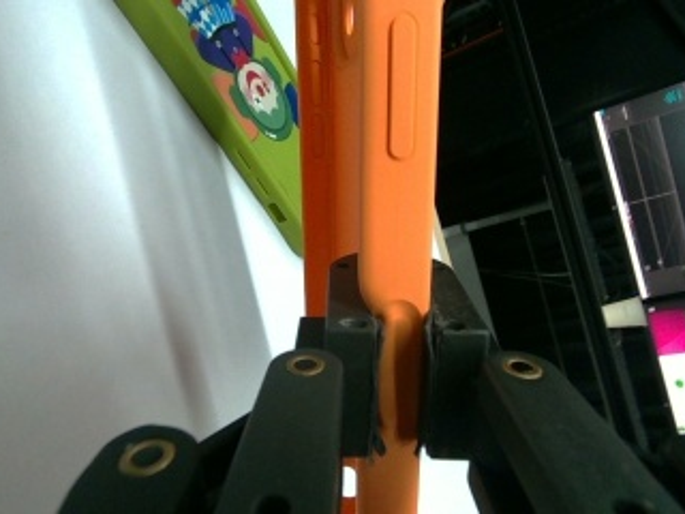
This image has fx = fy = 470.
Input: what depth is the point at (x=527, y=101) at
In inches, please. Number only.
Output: 39.6
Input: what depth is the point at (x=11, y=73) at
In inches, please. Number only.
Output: 5.0
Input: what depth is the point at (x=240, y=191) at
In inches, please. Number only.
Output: 8.0
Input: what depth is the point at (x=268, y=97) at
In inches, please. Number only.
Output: 8.6
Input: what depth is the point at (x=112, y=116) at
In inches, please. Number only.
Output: 6.1
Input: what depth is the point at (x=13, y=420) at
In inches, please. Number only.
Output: 4.3
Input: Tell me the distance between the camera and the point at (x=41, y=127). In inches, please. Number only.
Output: 5.2
